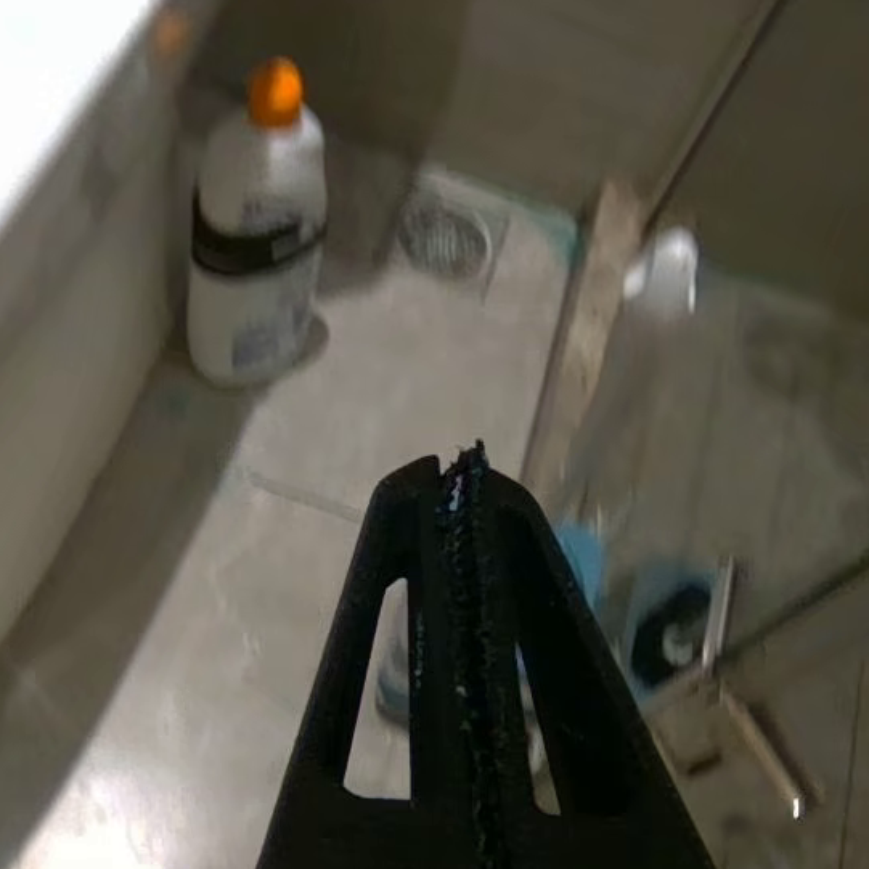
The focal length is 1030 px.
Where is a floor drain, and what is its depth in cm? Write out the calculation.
Pixel: (447, 243)
Opposite edges: (401, 224), (489, 256)
Size in pixels = sqrt((489 - 401)^2 + (256 - 224)^2) = 94 px
Physical size: about 8.2 cm
Depth = focal length * physical size / size in pixels = 1030 * 8.2 / 94 = 89.9 cm
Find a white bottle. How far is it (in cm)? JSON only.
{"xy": [261, 195], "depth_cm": 62.9}
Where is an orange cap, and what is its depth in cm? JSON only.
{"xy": [275, 79], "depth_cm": 58.7}
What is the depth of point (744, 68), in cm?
72.2
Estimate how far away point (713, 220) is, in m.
0.882
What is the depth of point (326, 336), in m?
0.848
